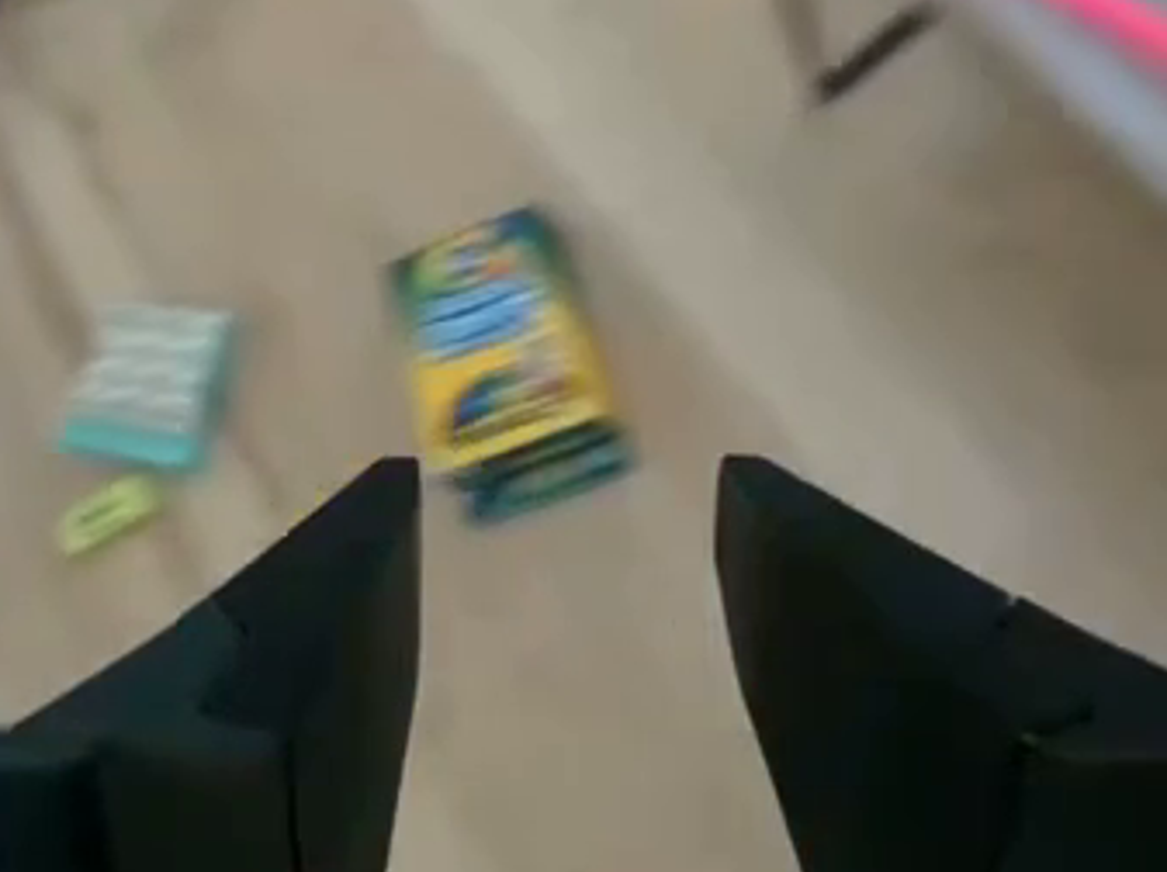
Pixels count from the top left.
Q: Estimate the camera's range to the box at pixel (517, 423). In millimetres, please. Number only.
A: 437
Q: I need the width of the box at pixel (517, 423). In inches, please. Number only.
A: 3
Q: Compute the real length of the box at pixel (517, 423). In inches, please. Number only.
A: 5
